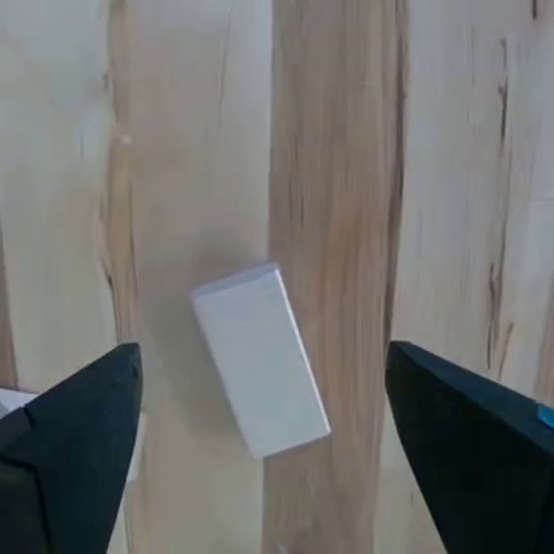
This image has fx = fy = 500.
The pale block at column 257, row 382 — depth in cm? 16.4 cm
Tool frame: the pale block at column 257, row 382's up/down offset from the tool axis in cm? down: 3.4 cm
